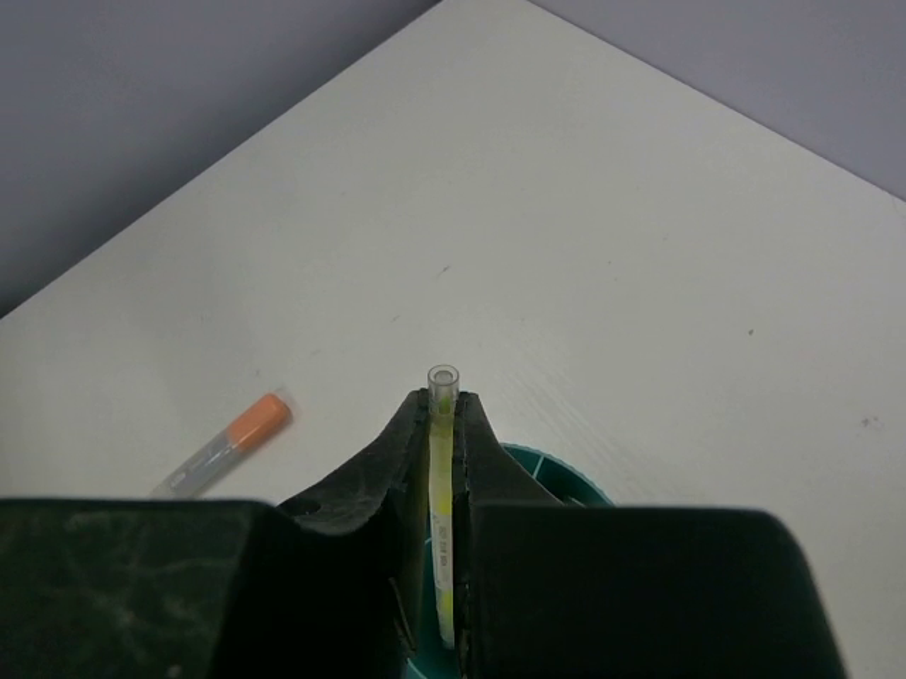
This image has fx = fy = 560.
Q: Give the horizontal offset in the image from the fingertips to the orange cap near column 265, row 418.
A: Left by 5.6 inches
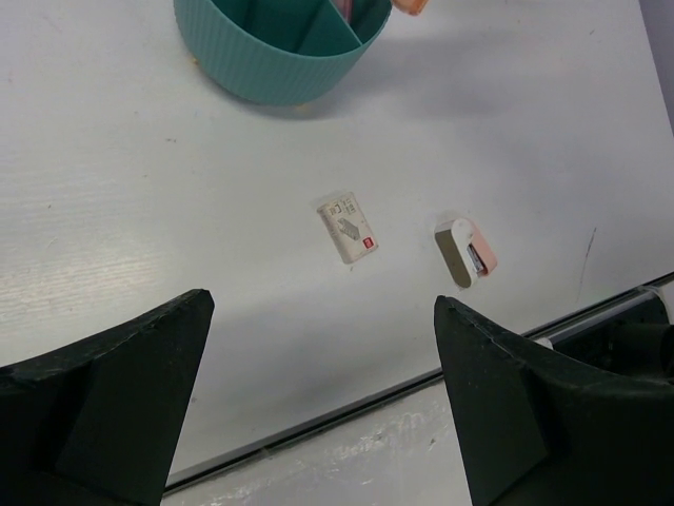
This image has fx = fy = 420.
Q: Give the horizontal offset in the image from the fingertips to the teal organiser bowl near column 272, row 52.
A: Left by 1.4 inches
